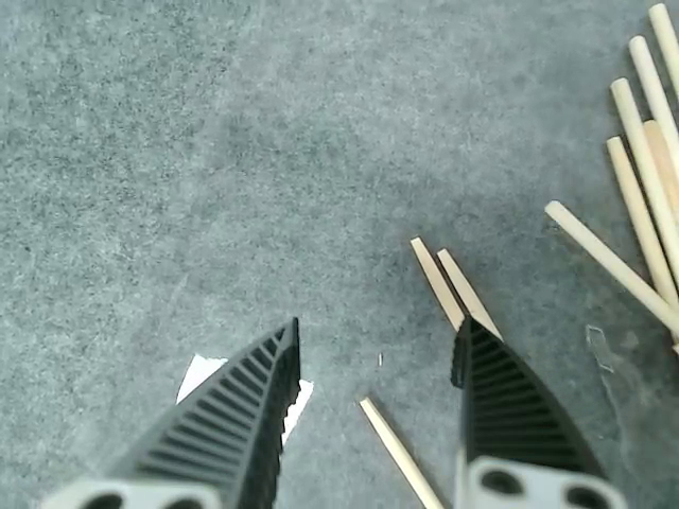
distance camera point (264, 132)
19.8 centimeters
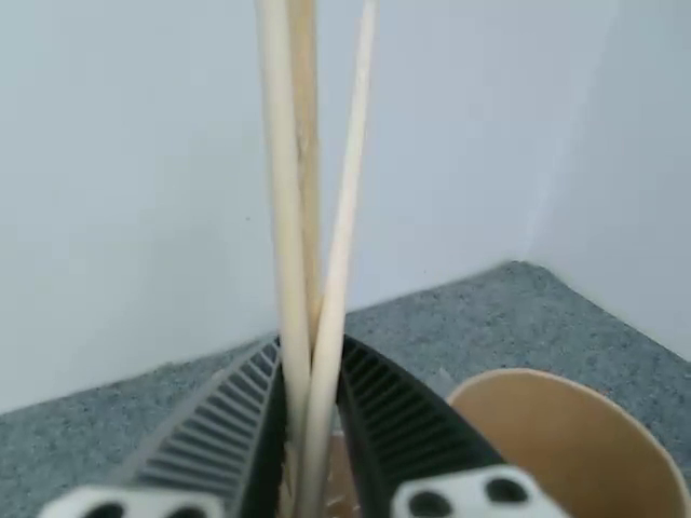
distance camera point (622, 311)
59.7 centimeters
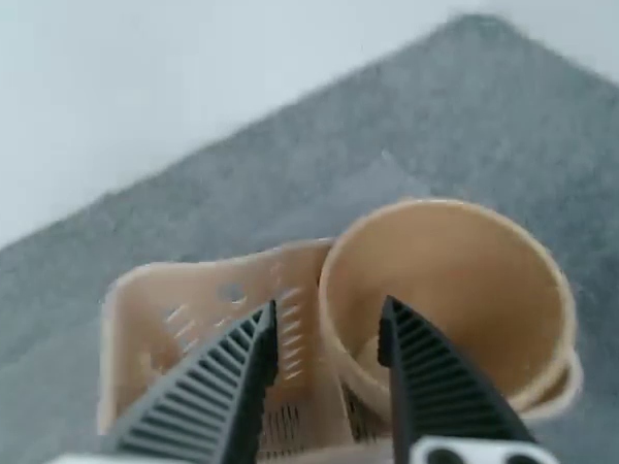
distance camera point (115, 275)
35.1 centimeters
